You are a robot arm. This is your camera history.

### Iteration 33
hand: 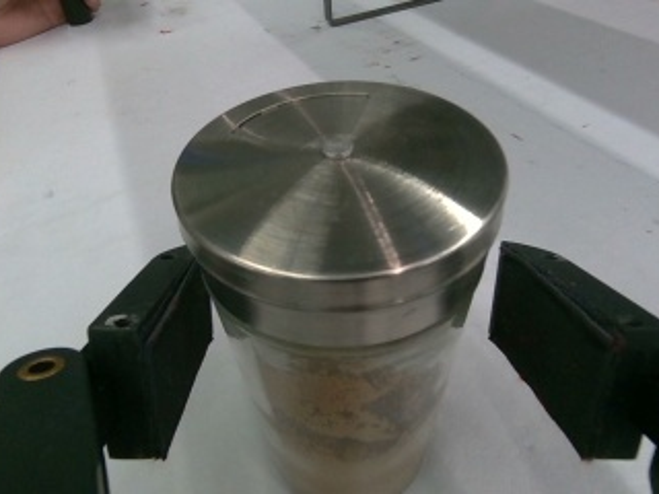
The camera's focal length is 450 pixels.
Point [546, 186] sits 214 mm from the camera.

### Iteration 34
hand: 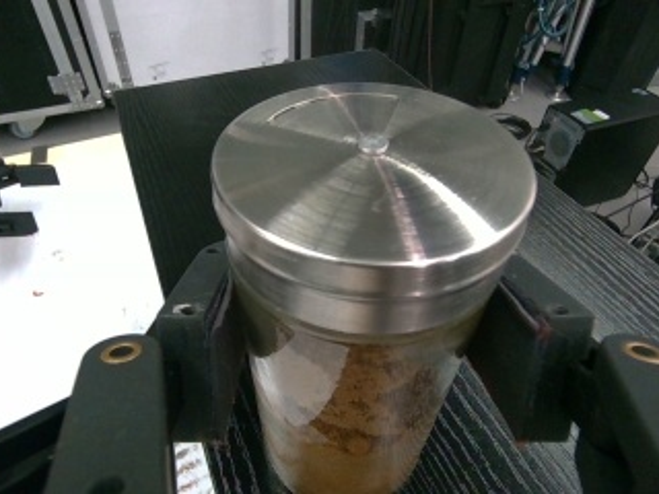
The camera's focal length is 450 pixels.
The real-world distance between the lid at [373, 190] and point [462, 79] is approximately 2071 mm.
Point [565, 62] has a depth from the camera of 2111 mm.
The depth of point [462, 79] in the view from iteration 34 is 1920 mm.
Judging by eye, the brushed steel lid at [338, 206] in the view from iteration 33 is 59 mm from the camera.
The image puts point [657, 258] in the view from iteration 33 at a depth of 180 mm.
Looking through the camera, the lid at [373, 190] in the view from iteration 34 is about 55 mm away.
